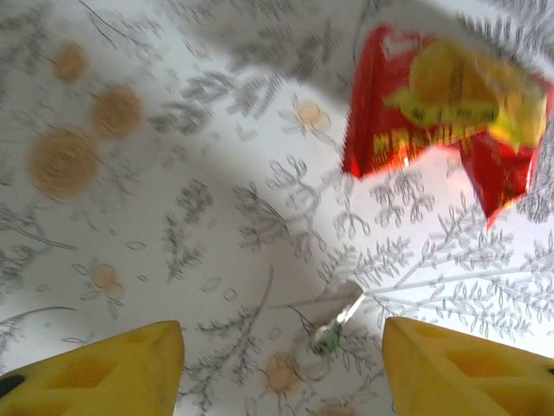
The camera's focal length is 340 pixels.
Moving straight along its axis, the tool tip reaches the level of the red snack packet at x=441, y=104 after 63 millimetres.
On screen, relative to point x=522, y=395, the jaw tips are higher.
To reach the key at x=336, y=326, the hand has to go right.
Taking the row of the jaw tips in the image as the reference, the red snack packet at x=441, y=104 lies above it.
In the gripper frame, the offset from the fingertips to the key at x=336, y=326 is 28 millimetres right, 55 millimetres down and 60 millimetres forward.
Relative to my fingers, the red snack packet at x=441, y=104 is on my right.
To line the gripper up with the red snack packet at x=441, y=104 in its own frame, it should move 61 millimetres right and 53 millimetres up.
